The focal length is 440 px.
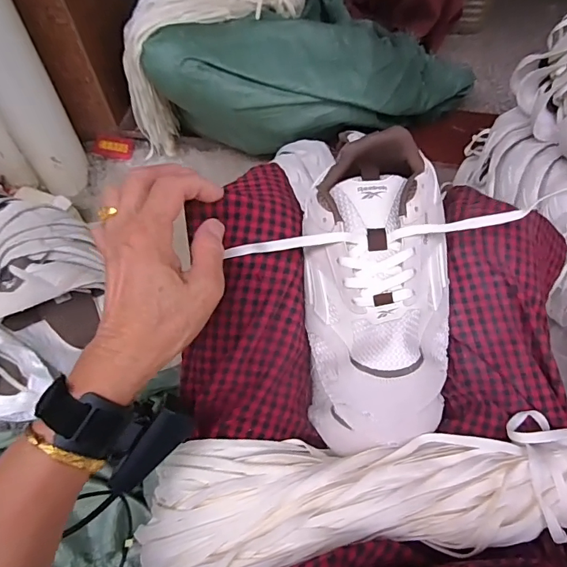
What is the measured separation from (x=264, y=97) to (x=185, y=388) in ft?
2.20

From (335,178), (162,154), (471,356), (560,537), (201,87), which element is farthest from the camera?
(162,154)

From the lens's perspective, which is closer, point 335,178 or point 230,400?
point 230,400

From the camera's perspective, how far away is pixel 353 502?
29.9 centimetres

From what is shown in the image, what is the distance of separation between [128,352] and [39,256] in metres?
0.65

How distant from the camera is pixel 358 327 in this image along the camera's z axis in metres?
0.35

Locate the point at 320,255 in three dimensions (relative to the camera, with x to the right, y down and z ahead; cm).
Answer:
(3.2, -2.1, 36.7)

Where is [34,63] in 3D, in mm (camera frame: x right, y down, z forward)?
(-463, -407, 961)

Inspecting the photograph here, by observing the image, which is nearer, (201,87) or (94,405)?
(94,405)

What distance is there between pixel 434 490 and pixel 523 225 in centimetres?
24.7

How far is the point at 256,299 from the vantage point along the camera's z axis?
0.38 metres

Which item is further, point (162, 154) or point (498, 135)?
point (162, 154)

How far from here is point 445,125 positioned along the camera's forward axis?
43.61 inches

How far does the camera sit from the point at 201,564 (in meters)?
0.31

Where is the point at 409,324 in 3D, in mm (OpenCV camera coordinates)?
(99, 32, 331)

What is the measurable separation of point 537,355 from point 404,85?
81.6 centimetres

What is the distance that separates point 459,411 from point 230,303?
0.735 ft

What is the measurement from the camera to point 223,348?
376mm

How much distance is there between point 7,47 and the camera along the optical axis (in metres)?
0.92

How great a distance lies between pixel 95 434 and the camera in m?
0.28

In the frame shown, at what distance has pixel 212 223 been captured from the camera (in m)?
0.34

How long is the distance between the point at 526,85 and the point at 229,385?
71.8 cm

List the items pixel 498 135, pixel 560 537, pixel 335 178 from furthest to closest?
1. pixel 498 135
2. pixel 335 178
3. pixel 560 537
